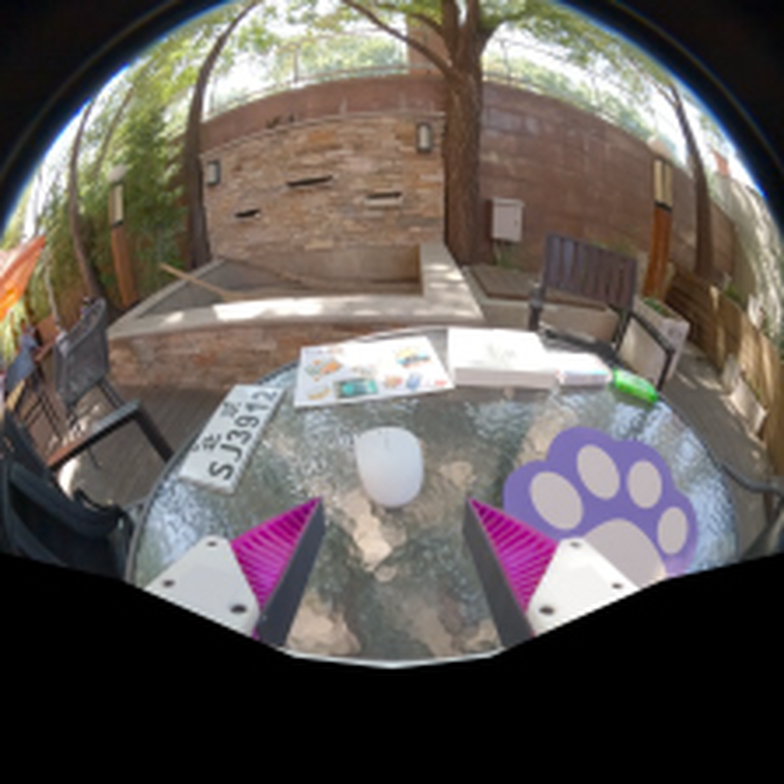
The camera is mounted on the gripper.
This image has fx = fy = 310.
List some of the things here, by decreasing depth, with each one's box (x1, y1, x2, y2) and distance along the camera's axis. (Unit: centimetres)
- gray utility box: [490, 200, 522, 242], 254.4 cm
- wall lantern: [416, 122, 434, 154], 201.8 cm
- black patio chair: [528, 234, 676, 388], 105.4 cm
- colorful sticker sheet: [294, 336, 452, 406], 43.7 cm
- white box: [448, 329, 556, 388], 40.9 cm
- white box: [550, 350, 612, 385], 40.6 cm
- green object: [612, 368, 658, 402], 38.0 cm
- white computer mouse: [354, 427, 424, 508], 25.7 cm
- purple paw mouse pad: [504, 427, 696, 588], 24.0 cm

